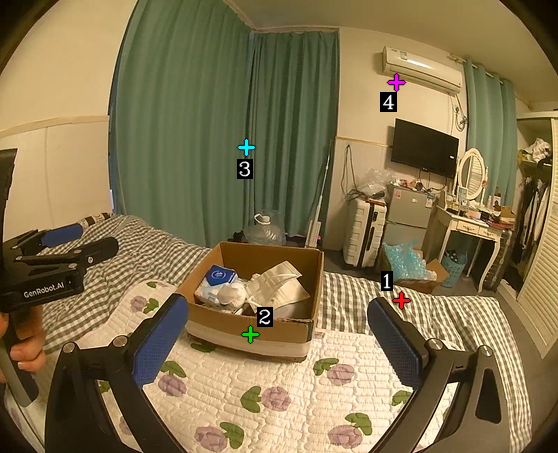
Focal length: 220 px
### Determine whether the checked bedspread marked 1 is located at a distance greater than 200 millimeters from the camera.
Yep

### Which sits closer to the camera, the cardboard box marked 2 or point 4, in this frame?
The cardboard box marked 2

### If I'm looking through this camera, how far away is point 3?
Around 2105 millimeters

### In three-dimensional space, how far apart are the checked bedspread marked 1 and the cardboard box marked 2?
Around 394 millimeters

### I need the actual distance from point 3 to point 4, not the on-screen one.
Around 1727 millimeters

